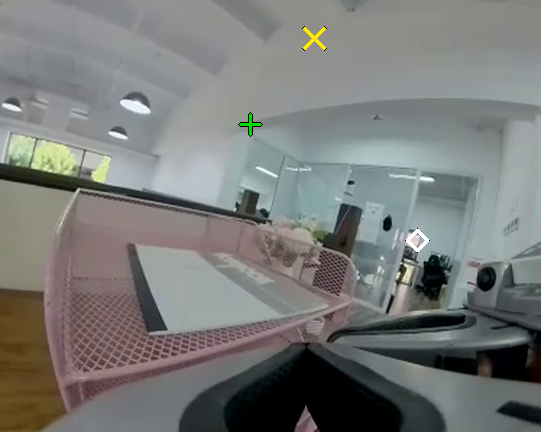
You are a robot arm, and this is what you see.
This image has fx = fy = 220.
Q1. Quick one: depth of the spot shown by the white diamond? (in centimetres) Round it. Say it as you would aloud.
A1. three hundred thirty-eight centimetres

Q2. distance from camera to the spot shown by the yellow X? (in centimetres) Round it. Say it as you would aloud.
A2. two hundred sixteen centimetres

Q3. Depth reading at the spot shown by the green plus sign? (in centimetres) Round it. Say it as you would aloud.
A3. two hundred eighty-three centimetres

